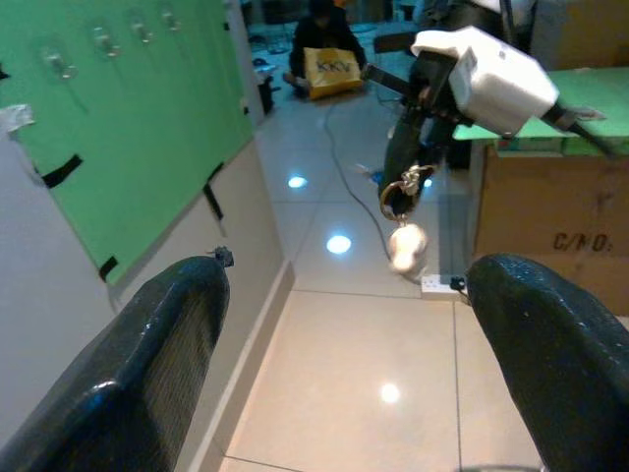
(1) Is the spot at pixel x=394, y=432 less than 50 centimeters from the camera? (Y/N)
Solution: N
(2) Please verify whether the lens is less than 30 centimeters from the spot at pixel x=58, y=53. (Y/N)
Solution: N
(3) Tell me the distance between the camera and the cardboard box at x=549, y=227.
Solution: approximately 98.1 centimeters
(4) Could you check which is nearer to the camera, the spot at pixel x=253, y=354 or the spot at pixel x=581, y=362?
Solution: the spot at pixel x=581, y=362
(5) Is the spot at pixel x=199, y=224 further back in the scene than the spot at pixel x=514, y=181? (Y/N)
Solution: N
(6) From the camera, how far is the spot at pixel x=551, y=168?
Solution: approximately 89.9 centimeters
(7) Measure the cardboard box at x=549, y=227 to the spot at pixel x=551, y=168, straight line.
Solution: approximately 16.0 centimeters
